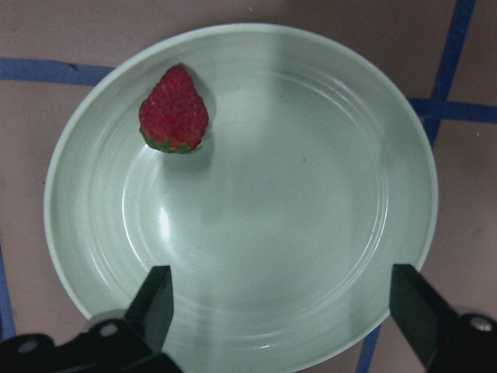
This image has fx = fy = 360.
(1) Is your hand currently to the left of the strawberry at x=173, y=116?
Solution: No
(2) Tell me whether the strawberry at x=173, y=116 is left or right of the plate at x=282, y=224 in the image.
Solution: Left
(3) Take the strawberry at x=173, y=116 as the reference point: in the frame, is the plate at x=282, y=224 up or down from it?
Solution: Down
